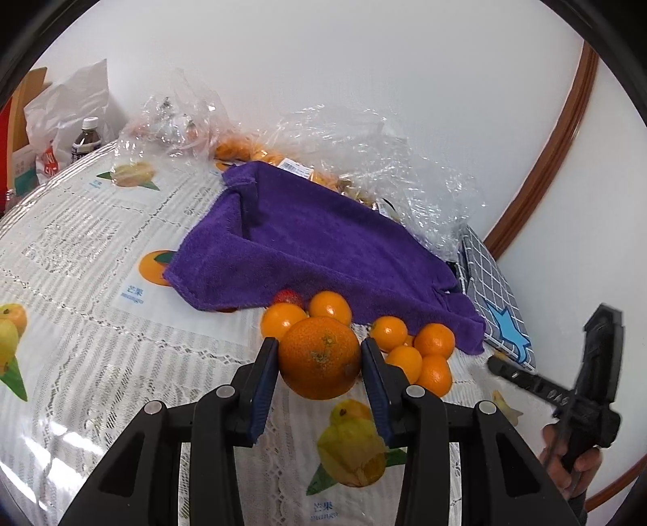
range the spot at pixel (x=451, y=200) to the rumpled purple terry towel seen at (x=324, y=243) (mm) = 282
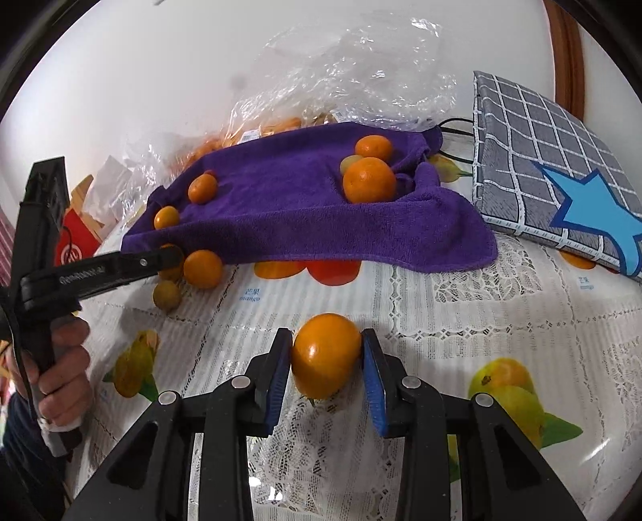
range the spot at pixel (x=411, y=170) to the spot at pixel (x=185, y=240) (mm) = 210
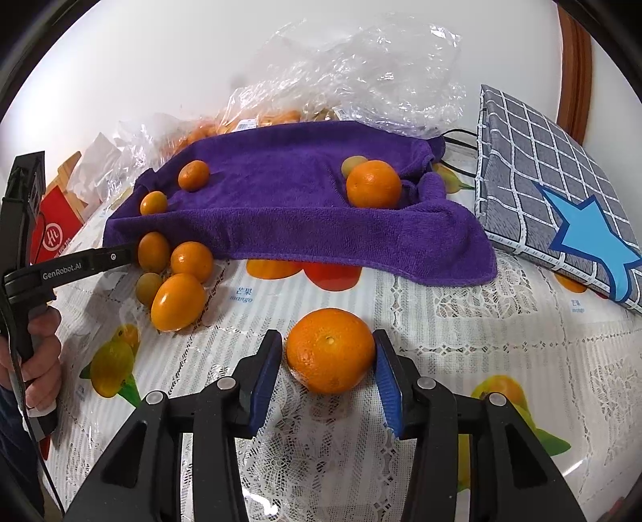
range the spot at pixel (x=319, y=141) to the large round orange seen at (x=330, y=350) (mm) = 280
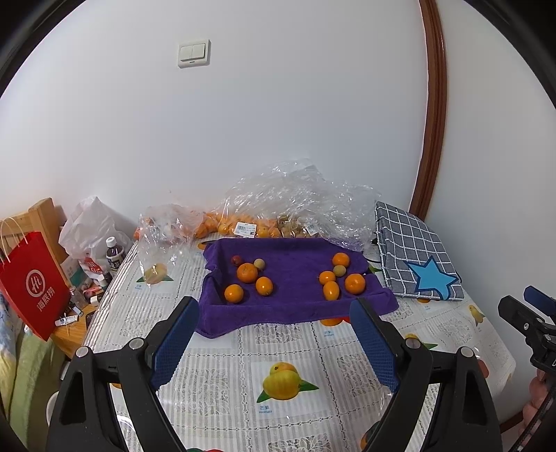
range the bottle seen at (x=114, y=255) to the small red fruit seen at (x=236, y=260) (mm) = 354
